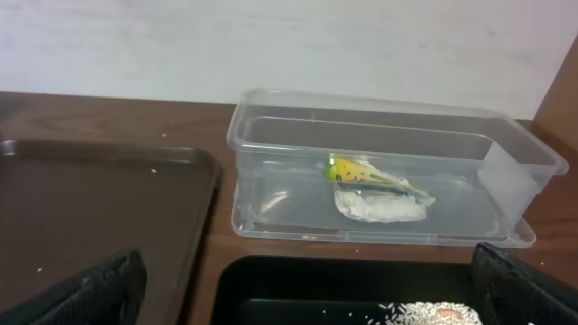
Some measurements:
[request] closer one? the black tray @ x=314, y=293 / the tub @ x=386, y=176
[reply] the black tray
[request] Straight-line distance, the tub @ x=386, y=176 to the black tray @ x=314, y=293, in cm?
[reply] roughly 13.2 centimeters
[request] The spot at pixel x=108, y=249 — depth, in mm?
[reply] roughly 306 millimeters
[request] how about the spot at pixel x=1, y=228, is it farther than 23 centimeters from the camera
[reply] yes
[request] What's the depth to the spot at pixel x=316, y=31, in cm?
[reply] roughly 54.4 centimeters
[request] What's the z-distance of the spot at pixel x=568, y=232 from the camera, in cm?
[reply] roughly 36.9 centimeters
